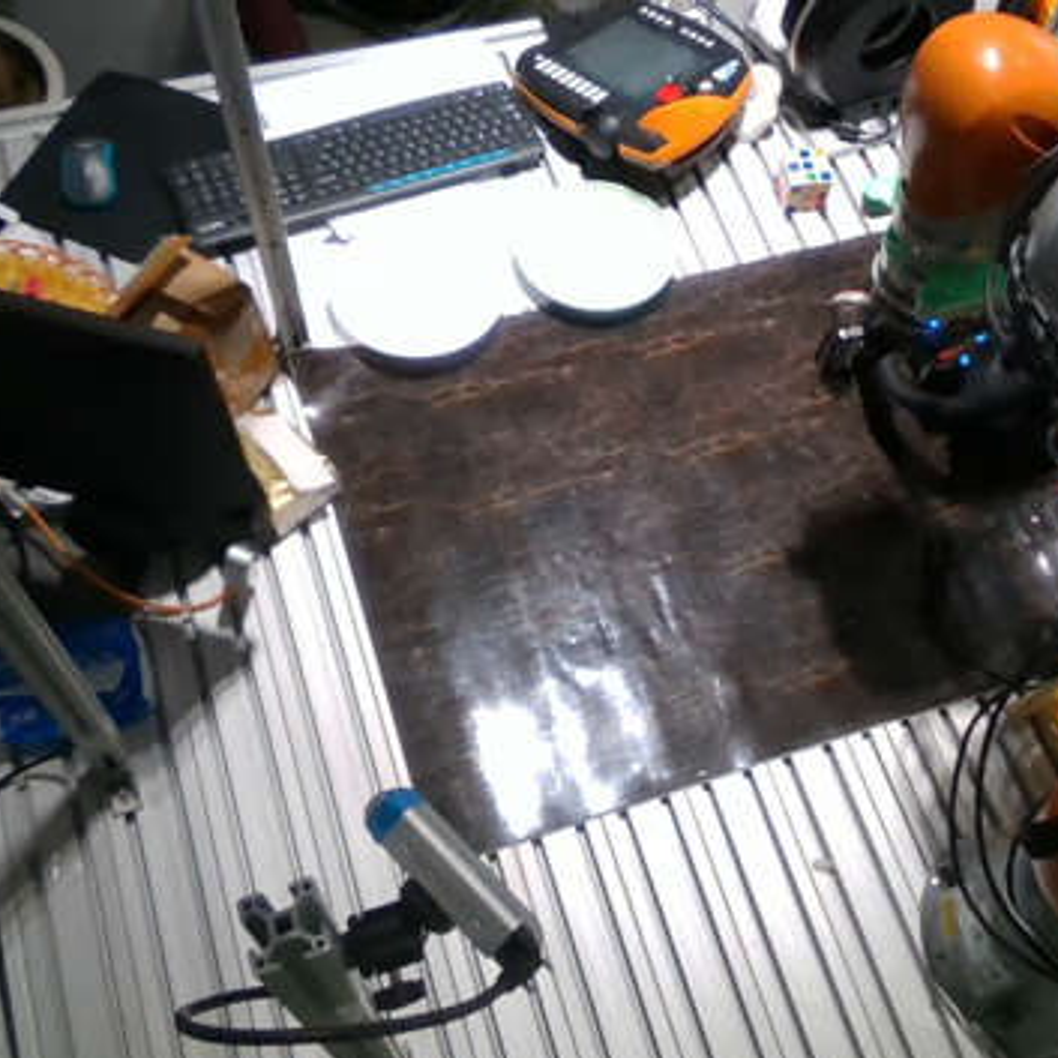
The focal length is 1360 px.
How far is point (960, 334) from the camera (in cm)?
128.5
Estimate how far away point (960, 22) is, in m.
0.97
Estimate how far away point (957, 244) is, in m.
1.08
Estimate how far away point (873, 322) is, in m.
1.23
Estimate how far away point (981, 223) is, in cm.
104.9
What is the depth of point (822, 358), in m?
1.28
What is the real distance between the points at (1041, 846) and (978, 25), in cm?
58.7
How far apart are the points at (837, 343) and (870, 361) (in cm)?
4.1
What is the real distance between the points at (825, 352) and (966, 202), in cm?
26.9
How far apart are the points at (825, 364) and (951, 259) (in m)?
0.20
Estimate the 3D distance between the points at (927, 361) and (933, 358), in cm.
1.4
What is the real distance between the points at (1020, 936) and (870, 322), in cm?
55.4
